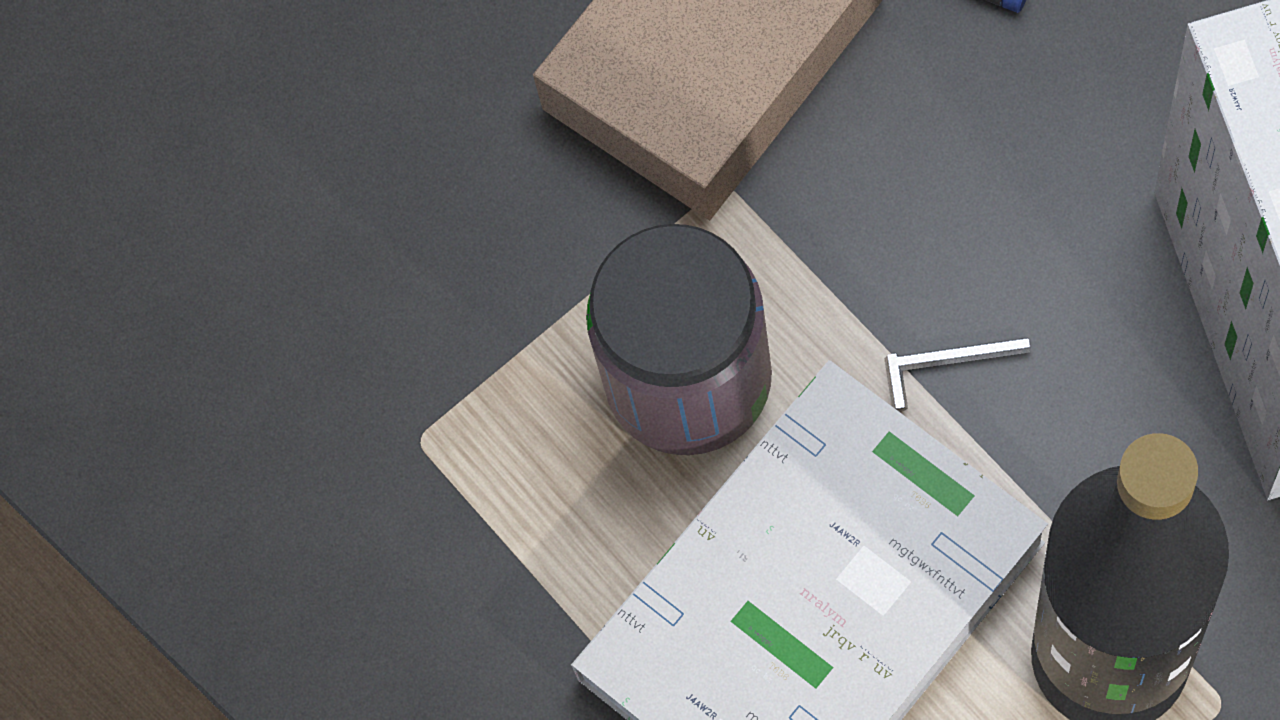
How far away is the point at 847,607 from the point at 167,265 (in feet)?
1.31

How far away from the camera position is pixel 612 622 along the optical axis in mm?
1452

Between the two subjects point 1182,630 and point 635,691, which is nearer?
point 1182,630

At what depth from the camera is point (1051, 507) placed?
1.49 meters

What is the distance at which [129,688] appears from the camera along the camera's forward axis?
94.66 inches

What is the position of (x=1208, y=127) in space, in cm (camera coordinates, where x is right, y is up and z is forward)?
(25.6, 10.5, 137.0)

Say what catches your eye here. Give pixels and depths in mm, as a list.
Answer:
- bottle (1128, 586): 1251 mm
- book (817, 575): 1451 mm

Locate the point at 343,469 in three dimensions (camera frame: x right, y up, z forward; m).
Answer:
(-0.149, -0.055, 1.526)

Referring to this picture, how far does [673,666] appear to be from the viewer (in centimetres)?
144.3

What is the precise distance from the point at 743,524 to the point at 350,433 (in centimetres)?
21.1

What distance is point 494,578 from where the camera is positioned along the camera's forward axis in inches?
59.07

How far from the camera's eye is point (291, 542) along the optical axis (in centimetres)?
151.5

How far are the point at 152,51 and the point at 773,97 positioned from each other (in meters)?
0.34

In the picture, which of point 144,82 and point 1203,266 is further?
point 144,82

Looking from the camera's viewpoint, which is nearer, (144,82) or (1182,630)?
(1182,630)

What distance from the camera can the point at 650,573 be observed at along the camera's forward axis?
4.786 feet

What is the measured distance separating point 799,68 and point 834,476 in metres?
0.21

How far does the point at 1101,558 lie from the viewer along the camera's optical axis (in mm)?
1250
